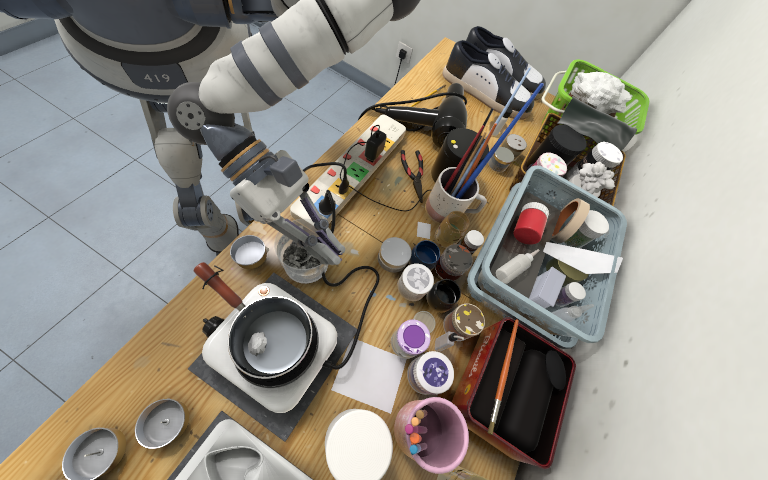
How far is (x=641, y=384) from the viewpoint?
38.1 centimetres

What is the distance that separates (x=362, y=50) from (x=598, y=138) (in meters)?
1.50

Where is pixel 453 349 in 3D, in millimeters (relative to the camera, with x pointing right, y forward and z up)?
(122, 553, -193)

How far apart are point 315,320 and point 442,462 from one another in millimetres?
258

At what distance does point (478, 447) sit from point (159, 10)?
835mm

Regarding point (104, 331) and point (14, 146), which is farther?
point (14, 146)

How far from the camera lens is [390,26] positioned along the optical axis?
63.06 inches

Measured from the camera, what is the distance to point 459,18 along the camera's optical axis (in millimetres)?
1412

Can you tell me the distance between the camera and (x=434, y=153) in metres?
0.76

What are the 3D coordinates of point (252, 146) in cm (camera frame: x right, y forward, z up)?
(-15.7, 37.6, 11.2)

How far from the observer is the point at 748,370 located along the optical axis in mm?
289

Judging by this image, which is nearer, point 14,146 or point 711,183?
point 711,183

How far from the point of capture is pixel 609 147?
0.68 m

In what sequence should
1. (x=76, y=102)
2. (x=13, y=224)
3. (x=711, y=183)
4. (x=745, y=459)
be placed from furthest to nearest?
(x=76, y=102) → (x=13, y=224) → (x=711, y=183) → (x=745, y=459)

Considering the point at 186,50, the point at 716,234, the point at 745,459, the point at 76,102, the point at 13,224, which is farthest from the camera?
the point at 76,102

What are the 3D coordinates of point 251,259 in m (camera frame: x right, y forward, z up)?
(-0.236, 0.559, -0.035)

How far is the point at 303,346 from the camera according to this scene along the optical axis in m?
0.44

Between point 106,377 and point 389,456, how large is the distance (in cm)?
41.1

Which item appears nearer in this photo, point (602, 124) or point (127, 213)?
point (602, 124)

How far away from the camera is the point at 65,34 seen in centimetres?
53.7

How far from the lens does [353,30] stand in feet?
1.09

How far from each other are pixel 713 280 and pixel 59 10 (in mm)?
954

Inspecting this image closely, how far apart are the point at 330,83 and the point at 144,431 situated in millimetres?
1930
